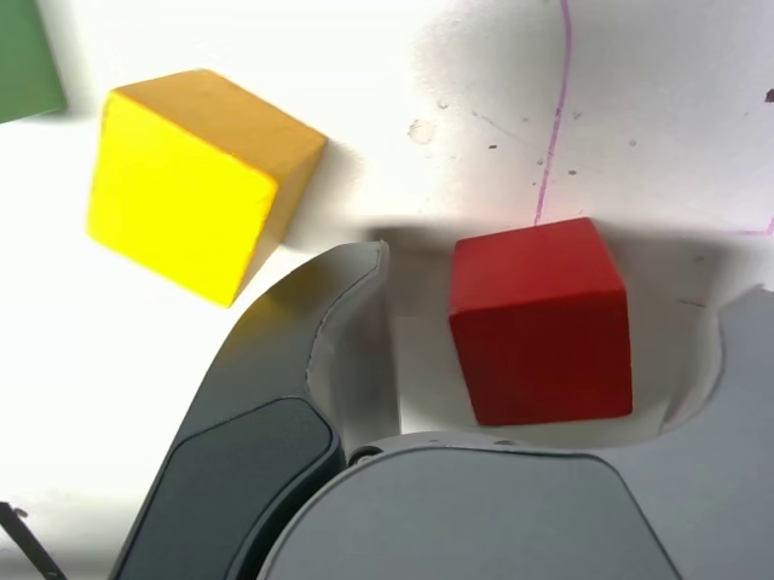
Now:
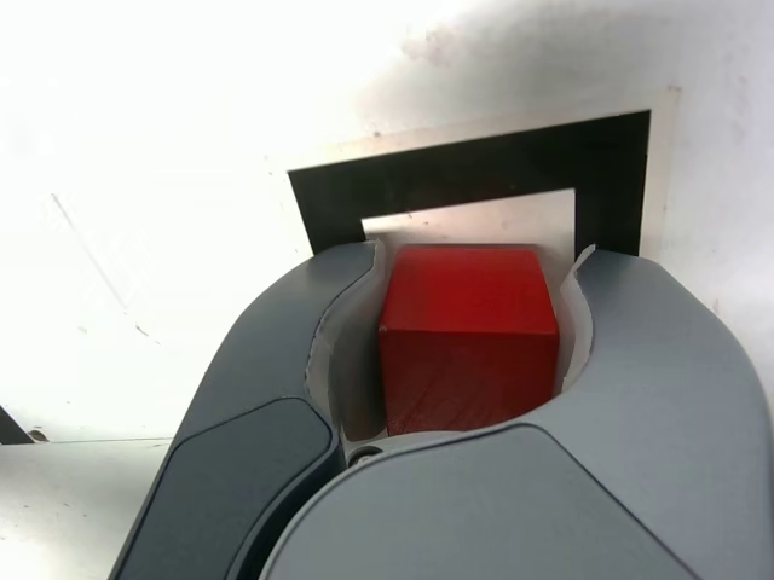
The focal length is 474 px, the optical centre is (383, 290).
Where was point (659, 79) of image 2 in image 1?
out of view
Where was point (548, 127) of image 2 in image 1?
out of view
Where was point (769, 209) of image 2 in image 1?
out of view
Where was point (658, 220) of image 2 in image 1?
out of view
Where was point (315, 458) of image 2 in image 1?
on the gripper
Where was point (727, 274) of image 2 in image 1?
out of view
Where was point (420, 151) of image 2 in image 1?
out of view
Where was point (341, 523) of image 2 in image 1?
on the gripper
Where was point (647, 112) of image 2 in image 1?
out of view
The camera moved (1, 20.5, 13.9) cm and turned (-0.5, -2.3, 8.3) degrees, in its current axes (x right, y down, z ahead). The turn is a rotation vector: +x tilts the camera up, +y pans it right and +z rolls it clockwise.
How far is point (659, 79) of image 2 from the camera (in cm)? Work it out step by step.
In image 1: out of view, so can't triangulate
Depth by eye: about 11.3 cm
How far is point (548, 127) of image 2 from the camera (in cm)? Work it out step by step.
In image 1: out of view, so can't triangulate
Depth by eye: about 12.2 cm
